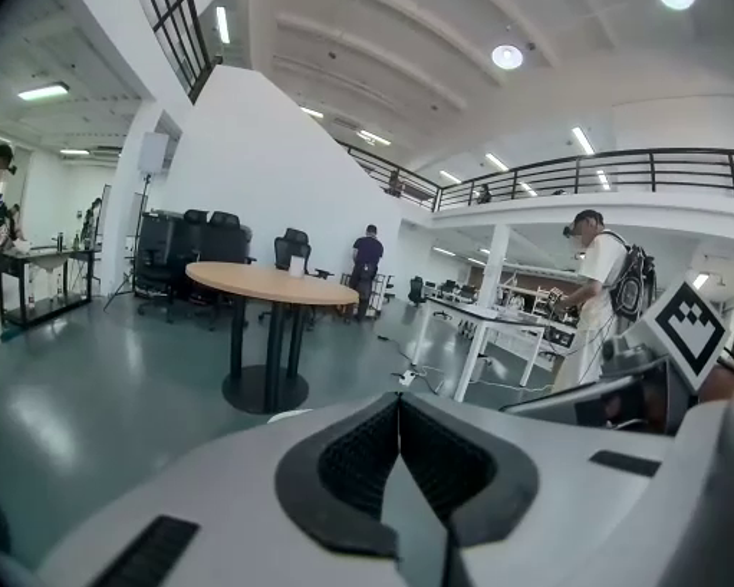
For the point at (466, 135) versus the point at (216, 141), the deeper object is the point at (466, 135).
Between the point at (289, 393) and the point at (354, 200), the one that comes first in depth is the point at (289, 393).
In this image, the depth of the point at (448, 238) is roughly 549 centimeters.
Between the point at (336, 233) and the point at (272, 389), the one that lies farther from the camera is the point at (336, 233).
